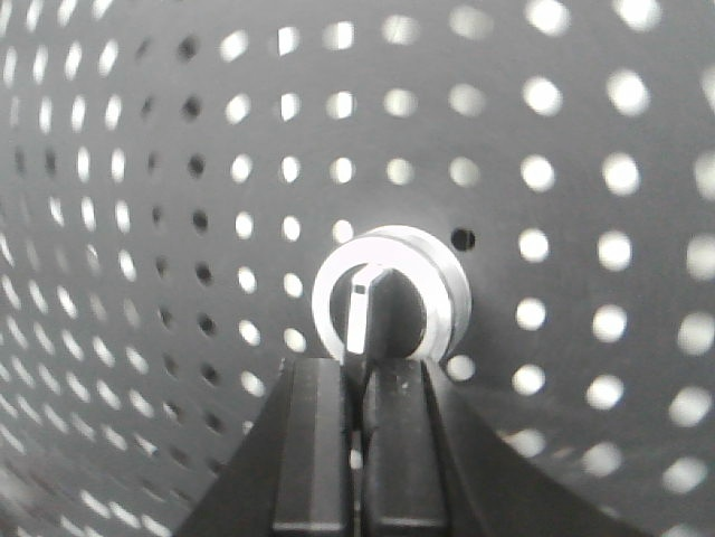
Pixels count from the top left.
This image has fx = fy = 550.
From the camera, how far is the pointer bar @ (360, 319)? (in cm) Format: JSON
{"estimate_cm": 11.4}
depth of the knob @ (392, 323)
(in cm) Format: JSON
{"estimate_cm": 12.3}
From where this photo was taken, how far away is the surface at (217, 363)? (in cm) Format: JSON
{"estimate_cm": 17.4}
Need depth of the pegboard @ (575, 208) from the camera. (in cm) Format: JSON
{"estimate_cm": 12.3}
What's the range from the camera to the surface at (245, 239)? (in cm) Format: JSON
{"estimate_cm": 15.9}
Would you say the surface at (315, 151) lies more than 8 cm from where the camera is? Format: JSON
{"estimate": true}
